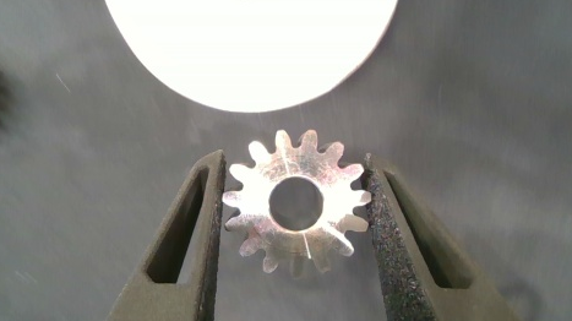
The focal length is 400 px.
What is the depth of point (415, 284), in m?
0.080
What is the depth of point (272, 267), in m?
0.108
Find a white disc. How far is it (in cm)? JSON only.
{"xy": [250, 54], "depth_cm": 18.4}
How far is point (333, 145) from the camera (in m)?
0.109
